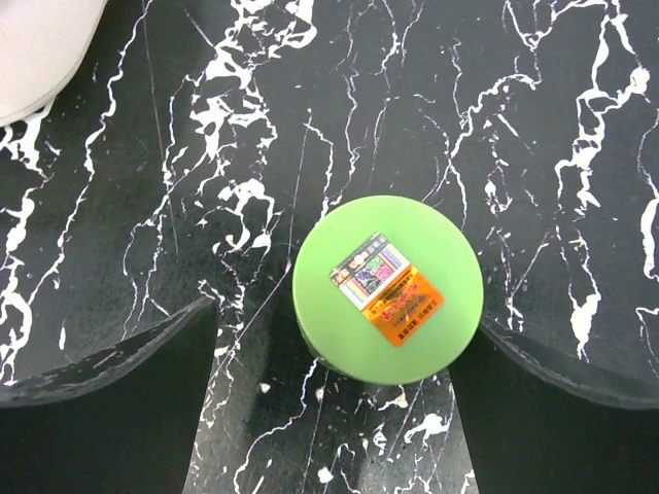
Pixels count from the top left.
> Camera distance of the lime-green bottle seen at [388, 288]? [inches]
The lime-green bottle seen at [388, 288] sits about 4.0 inches away.
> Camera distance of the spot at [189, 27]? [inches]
The spot at [189, 27] sits about 9.7 inches away.
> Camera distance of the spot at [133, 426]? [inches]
The spot at [133, 426] sits about 3.3 inches away.
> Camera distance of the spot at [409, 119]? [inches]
The spot at [409, 119] sits about 9.3 inches away.
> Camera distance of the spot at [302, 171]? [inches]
The spot at [302, 171] sits about 8.8 inches away.
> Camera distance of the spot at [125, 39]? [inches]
The spot at [125, 39] sits about 9.5 inches away.
